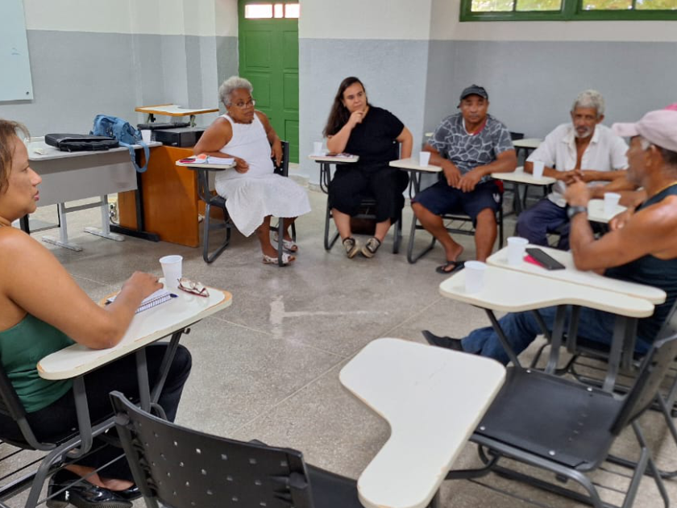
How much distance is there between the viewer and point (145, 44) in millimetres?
7664

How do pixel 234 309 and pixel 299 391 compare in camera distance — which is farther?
pixel 234 309

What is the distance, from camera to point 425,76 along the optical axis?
602cm

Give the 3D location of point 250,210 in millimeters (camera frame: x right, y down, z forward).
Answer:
(-603, -300, 4351)

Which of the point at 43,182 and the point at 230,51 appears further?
the point at 230,51

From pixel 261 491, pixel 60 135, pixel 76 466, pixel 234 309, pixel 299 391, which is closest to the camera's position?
pixel 261 491

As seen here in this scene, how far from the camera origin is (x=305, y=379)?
289 centimetres

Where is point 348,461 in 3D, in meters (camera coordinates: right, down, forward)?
(0.04, 0.75, 2.31)

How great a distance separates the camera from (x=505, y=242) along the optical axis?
507cm

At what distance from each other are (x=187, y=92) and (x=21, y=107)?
199cm

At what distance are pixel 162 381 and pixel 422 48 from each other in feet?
15.9

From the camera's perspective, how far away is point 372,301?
384 centimetres

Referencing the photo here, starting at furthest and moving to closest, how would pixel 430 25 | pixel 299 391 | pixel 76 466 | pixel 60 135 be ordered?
pixel 430 25 → pixel 60 135 → pixel 299 391 → pixel 76 466

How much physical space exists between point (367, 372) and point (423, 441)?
29cm

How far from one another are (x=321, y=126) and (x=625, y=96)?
291cm

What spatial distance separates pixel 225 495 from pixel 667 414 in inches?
60.7

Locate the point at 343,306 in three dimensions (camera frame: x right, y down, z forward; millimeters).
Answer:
(30, 310, 3747)

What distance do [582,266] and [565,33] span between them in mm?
4293

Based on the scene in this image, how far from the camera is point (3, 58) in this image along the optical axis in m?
6.25

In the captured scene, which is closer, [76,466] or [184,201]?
[76,466]

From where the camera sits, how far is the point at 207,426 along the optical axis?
2504mm

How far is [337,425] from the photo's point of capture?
253 centimetres

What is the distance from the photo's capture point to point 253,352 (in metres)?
3.14
